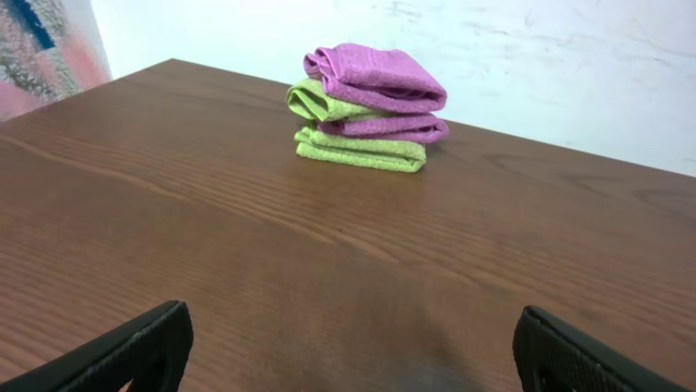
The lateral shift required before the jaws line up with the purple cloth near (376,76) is 1.1in to the right.
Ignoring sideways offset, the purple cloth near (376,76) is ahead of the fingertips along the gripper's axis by 13.3in.
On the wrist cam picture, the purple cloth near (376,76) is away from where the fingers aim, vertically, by 0.7in up.
